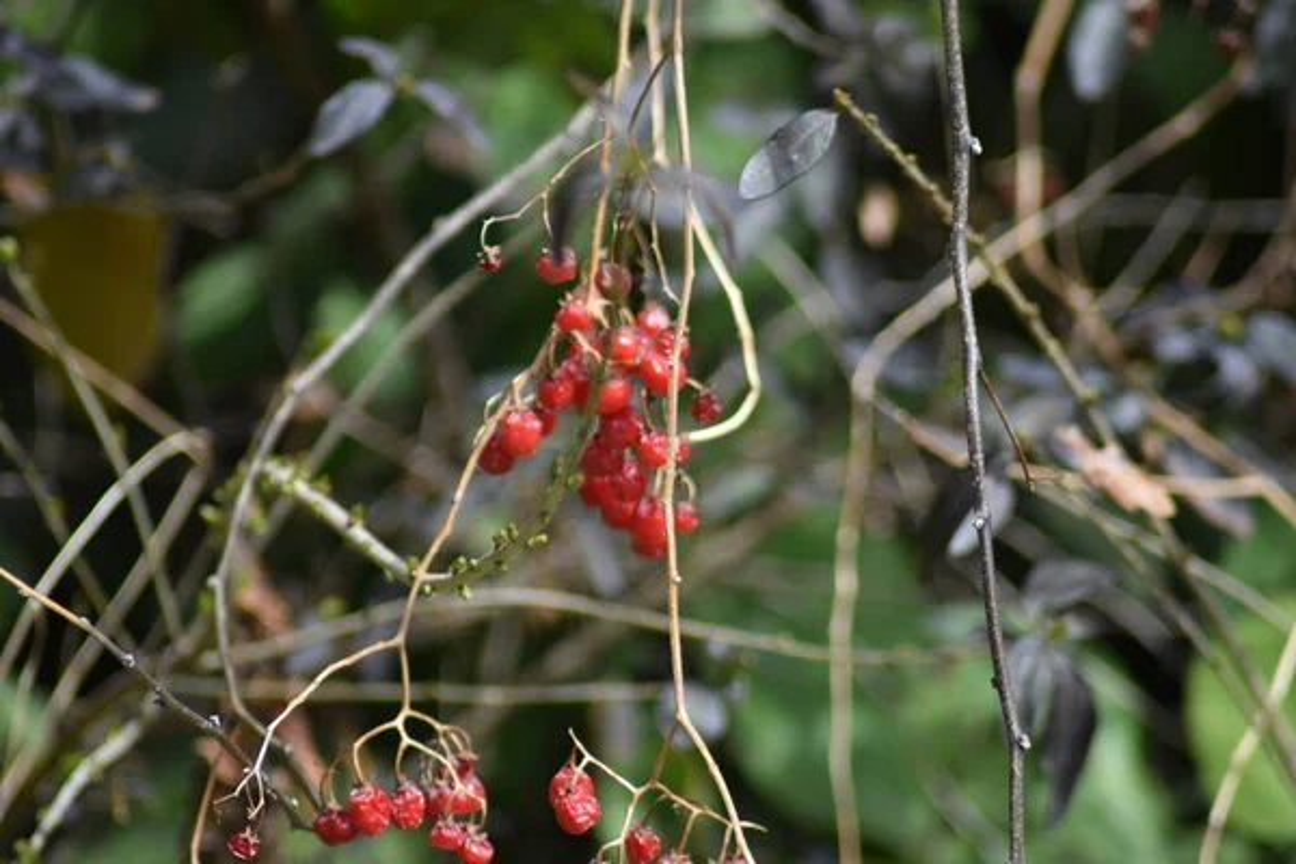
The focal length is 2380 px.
Along the camera's viewing axis, the serrated leaf near [787, 154] is forty-three centimetres out.
The estimated width of the serrated leaf near [787, 154] is one centimetre.
Looking through the camera, the cluster of red berries near [612, 392] is about forty-one centimetres away.
The cluster of red berries near [612, 392] measures four centimetres across.
Based on the photo, the length of the cluster of red berries near [612, 392] is estimated at six centimetres.
Physically, the serrated leaf near [787, 154] is about two centimetres in length.
